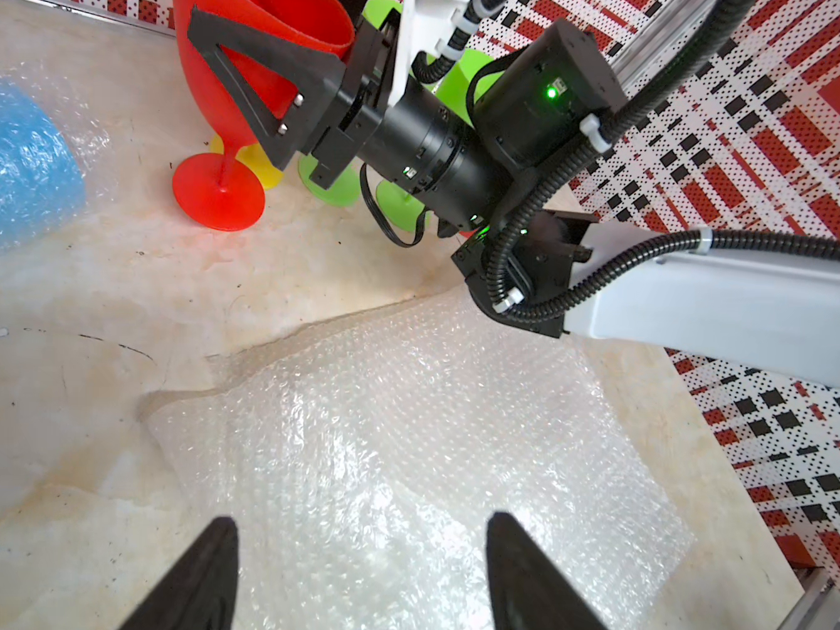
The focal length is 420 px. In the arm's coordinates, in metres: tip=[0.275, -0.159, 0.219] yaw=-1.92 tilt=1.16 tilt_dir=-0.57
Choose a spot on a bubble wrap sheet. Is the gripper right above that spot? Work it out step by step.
Bubble wrap sheet: at (414, 417)
Spot straight below the gripper: (197, 592)
Error right in the picture ≈ 0.151 m
Error up in the picture ≈ 0.121 m
Picture right, in the arm's axes = (cos(yaw), sin(yaw)) = (cos(-1.92), sin(-1.92)) = (-0.342, -0.940)
Picture up, in the arm's axes = (-sin(yaw), cos(yaw)) = (0.940, -0.342)
Move = error right · picture right + error up · picture up = 0.151 · (-0.342, -0.940) + 0.121 · (0.940, -0.342) = (0.062, -0.183) m
Goal = tip + move = (0.275, -0.159) + (0.062, -0.183) = (0.337, -0.342) m
Length of the move = √(0.062² + (-0.183)²) = 0.193 m
Lined up (within 0.02 m)? 0.193 ≥ 0.02, so no
